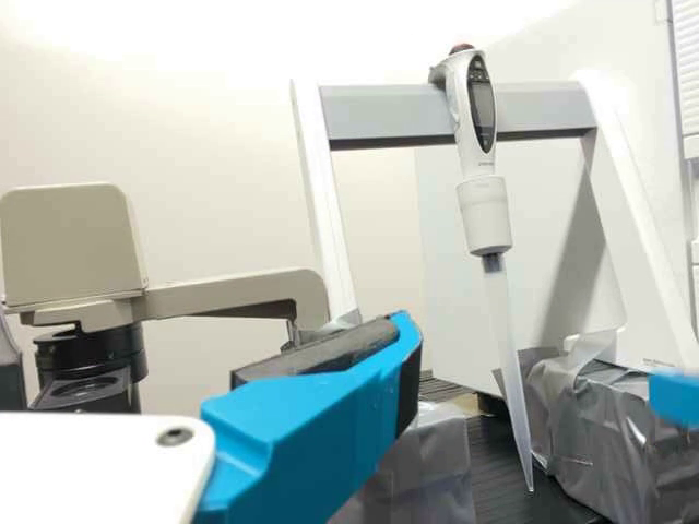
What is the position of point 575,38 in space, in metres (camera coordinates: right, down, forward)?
(0.233, -0.232, 0.499)

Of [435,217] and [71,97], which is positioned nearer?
[435,217]

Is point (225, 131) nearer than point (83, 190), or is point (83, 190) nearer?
point (83, 190)

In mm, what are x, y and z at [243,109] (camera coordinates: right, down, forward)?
(-252, -364, 1138)

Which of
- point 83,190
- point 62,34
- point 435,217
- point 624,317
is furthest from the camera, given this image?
point 62,34

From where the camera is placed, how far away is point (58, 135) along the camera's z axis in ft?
3.40

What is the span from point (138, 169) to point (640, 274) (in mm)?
1005

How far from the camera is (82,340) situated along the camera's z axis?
0.951 ft

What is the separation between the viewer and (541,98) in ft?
1.46

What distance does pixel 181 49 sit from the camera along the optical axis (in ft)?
3.63

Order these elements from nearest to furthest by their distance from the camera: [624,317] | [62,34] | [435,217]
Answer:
[624,317] < [435,217] < [62,34]

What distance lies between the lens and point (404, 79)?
123.5cm

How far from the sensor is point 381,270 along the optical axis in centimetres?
120.4

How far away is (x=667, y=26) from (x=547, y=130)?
133mm

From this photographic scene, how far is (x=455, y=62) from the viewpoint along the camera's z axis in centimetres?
40.6

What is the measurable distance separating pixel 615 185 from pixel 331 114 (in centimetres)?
26.5

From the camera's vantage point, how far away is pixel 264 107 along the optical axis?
3.773 ft

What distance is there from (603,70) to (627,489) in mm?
384

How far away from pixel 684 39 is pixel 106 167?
1.05 m

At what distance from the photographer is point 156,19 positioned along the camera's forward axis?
109.3 cm

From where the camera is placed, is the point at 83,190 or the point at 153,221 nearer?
the point at 83,190

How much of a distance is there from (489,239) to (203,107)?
2.982 ft

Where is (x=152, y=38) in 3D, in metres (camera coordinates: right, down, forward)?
(-0.445, -0.507, 1.089)
